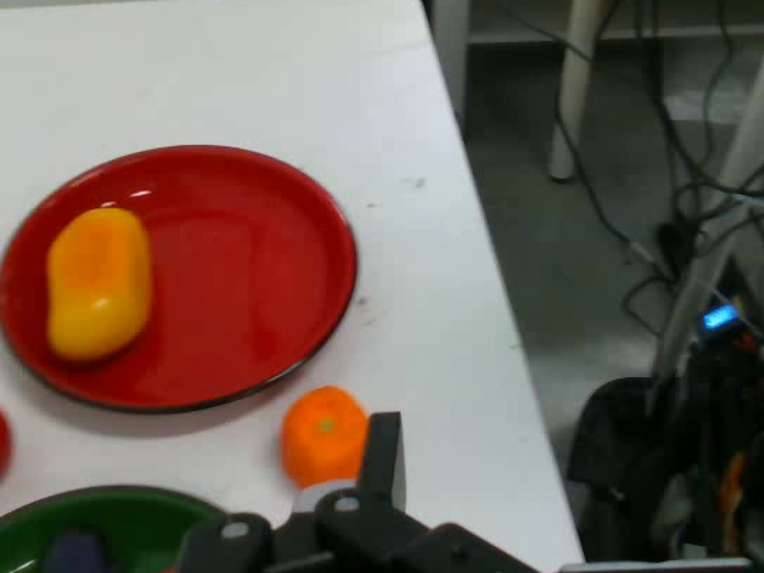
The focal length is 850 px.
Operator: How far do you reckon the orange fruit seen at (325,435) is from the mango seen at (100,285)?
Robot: 19 centimeters.
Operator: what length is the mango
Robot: 11 centimeters.
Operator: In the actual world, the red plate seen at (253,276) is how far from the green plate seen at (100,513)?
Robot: 21 centimeters.
